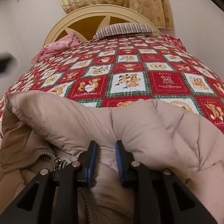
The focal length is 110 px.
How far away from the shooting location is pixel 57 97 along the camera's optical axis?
12.0cm

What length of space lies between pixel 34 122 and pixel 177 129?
0.163m

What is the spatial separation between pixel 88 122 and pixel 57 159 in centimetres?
5.8

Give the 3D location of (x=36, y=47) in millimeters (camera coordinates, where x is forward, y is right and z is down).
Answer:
(1230, -1309, -1179)

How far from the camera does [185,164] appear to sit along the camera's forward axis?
0.233 feet

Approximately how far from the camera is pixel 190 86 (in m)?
0.185

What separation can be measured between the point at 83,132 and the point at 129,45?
0.600 meters

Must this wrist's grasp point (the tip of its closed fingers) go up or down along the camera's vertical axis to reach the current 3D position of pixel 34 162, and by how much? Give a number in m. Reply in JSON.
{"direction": "down", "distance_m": 0.021}

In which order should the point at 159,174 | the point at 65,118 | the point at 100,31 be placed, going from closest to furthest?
the point at 159,174 < the point at 65,118 < the point at 100,31

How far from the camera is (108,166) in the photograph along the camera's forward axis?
0.092 m

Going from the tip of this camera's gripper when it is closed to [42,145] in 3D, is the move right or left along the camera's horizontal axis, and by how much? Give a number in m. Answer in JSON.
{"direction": "left", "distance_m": 0.081}

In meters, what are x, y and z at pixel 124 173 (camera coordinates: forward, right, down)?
(0.064, 0.009, 0.043)

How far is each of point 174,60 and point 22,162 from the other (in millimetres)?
475

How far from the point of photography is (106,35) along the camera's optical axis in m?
0.862

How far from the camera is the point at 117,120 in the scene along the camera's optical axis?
4.84 inches

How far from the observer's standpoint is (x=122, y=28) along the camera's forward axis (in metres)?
0.806

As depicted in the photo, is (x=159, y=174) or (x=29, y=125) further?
(x=29, y=125)

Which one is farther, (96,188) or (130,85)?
(130,85)

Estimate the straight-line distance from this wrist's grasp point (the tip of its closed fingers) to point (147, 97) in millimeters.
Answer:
112

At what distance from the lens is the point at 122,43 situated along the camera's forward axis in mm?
616

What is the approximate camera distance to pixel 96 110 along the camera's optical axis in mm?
130

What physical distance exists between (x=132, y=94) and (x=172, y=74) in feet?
0.465

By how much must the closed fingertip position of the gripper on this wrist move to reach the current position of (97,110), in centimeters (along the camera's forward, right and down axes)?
(0.2, -1.1, -4.4)

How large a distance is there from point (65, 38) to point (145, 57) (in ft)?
3.992

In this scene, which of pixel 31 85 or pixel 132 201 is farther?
pixel 31 85

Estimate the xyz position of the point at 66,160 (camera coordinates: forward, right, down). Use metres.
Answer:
(0.100, -0.050, 0.054)

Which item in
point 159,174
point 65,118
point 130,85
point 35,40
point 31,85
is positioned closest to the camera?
point 159,174
